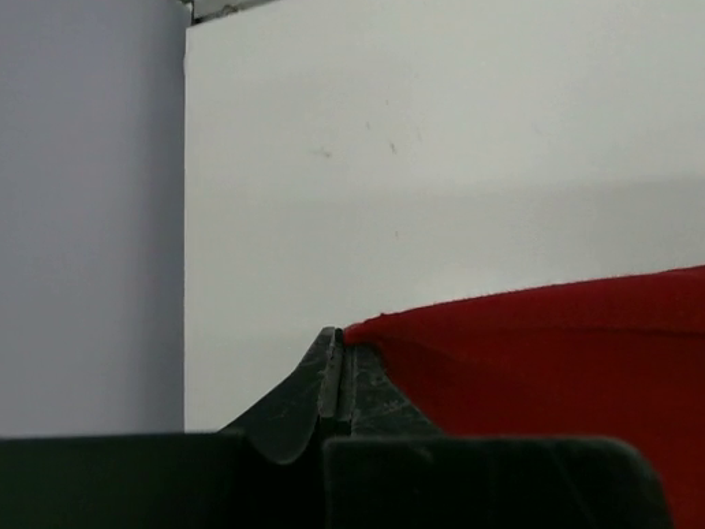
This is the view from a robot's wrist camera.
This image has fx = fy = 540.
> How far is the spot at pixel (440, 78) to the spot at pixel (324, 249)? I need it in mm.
Roughly 143 mm
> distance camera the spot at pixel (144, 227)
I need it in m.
Roughly 0.451 m
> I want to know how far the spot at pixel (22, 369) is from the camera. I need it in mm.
Roughly 349 mm
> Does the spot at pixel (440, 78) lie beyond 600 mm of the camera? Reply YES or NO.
NO
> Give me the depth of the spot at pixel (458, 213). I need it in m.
Roughly 0.349 m
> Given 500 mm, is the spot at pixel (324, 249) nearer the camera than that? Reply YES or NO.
YES
